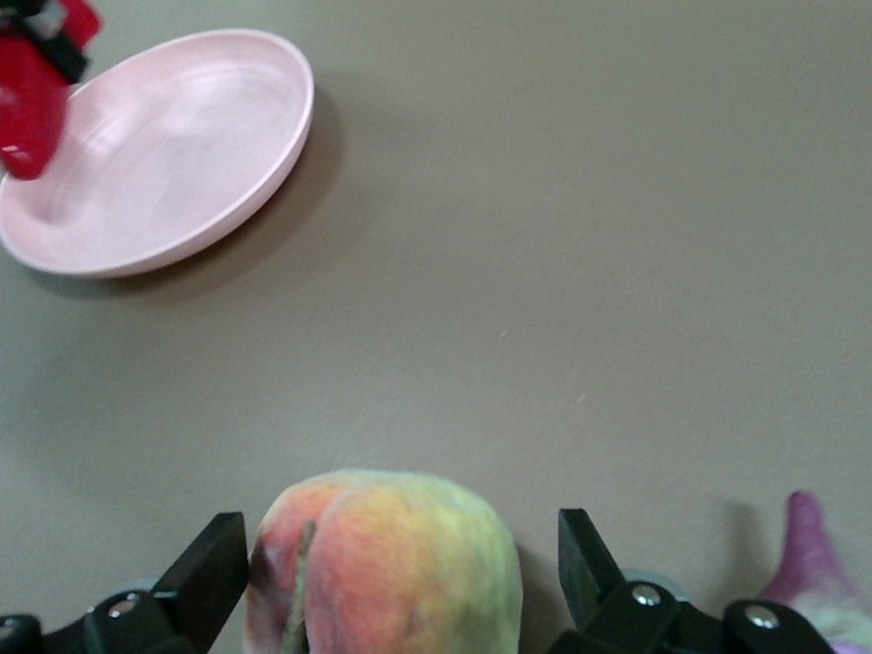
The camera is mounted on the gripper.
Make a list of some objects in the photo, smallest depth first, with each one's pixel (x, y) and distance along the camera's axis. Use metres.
1. peach: [371, 562], 0.130 m
2. red plastic object: [33, 93], 0.251 m
3. pink plate: [170, 149], 0.334 m

